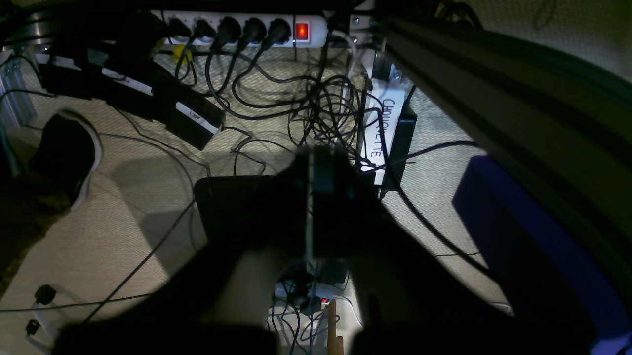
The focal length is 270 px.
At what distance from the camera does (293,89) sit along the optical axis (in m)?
0.574

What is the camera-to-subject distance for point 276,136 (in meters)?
0.634

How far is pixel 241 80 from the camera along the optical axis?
56.8 centimetres

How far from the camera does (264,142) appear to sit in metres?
0.643

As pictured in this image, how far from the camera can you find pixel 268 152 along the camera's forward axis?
65.6 centimetres

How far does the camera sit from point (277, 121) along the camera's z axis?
0.612m
